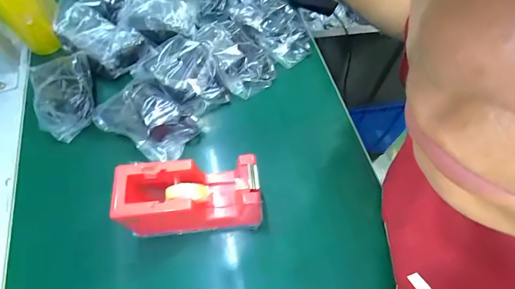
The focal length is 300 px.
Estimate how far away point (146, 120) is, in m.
0.336
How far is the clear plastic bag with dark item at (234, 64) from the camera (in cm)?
39.7
